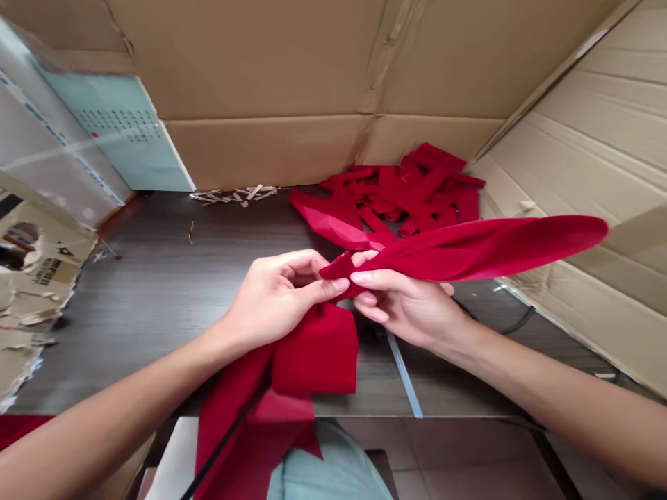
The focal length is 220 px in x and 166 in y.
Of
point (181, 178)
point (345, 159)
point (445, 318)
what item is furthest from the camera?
point (345, 159)

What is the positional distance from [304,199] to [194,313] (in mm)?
345

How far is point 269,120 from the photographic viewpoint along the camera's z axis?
377 millimetres

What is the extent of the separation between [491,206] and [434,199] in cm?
9.2

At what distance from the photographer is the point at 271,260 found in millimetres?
171

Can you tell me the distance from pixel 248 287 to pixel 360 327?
153 millimetres

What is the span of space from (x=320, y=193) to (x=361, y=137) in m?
0.154

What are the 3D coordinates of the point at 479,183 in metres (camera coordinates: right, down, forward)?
(0.267, -0.165, 0.486)

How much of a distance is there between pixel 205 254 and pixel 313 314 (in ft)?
0.742

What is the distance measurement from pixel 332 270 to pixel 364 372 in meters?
0.155

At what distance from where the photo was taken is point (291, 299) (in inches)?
6.09

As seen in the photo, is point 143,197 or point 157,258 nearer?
point 157,258

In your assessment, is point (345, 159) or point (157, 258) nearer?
point (157, 258)

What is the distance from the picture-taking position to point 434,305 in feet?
0.608

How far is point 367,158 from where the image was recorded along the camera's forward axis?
0.520m

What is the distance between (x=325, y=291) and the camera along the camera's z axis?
17.7 centimetres

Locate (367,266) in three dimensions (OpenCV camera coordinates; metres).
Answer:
(0.028, 0.019, 0.202)

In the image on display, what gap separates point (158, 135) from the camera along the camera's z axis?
33.3 cm

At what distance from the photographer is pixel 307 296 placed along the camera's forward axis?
0.163 meters

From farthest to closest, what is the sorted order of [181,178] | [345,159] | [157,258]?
[345,159]
[181,178]
[157,258]

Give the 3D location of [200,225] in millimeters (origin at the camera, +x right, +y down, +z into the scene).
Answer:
(-236, -58, 362)

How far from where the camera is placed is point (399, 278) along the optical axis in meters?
0.183

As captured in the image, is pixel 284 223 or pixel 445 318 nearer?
pixel 445 318
